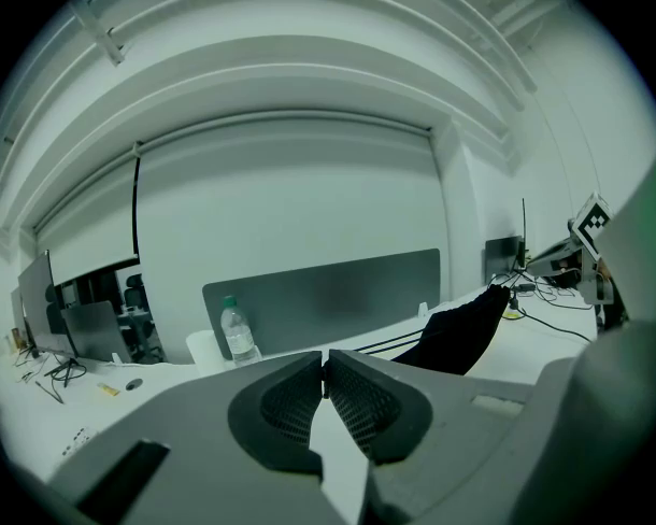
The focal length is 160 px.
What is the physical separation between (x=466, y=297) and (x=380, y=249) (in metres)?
0.480

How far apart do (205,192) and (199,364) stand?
2.202 ft

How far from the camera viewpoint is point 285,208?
672mm

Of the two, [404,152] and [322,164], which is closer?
[322,164]

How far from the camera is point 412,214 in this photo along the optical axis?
83.1cm

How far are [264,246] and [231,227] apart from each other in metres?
0.163

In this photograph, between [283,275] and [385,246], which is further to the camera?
[385,246]

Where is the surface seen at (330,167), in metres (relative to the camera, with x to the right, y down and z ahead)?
(0.013, -0.451, 0.710)

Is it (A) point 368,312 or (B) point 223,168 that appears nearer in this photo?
(A) point 368,312

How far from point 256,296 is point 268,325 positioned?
0.296 feet

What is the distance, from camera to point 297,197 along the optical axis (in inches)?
26.83

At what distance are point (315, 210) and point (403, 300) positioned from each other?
1.689 feet

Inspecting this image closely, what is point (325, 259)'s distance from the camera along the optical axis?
0.723m

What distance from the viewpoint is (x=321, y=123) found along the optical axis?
68.7 cm

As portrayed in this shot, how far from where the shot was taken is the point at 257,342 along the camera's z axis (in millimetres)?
417

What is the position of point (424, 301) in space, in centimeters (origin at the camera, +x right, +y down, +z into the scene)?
(36.6, 14.7, 55.7)

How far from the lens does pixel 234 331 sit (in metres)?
0.332

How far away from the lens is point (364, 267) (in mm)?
480

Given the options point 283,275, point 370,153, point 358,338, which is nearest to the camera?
point 283,275

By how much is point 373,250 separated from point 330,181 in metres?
0.386

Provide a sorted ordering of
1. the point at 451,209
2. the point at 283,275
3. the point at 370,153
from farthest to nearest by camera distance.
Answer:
the point at 451,209 > the point at 370,153 > the point at 283,275

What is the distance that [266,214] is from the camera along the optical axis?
65.4 cm

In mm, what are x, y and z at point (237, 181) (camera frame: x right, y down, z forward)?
(-394, -358, 617)
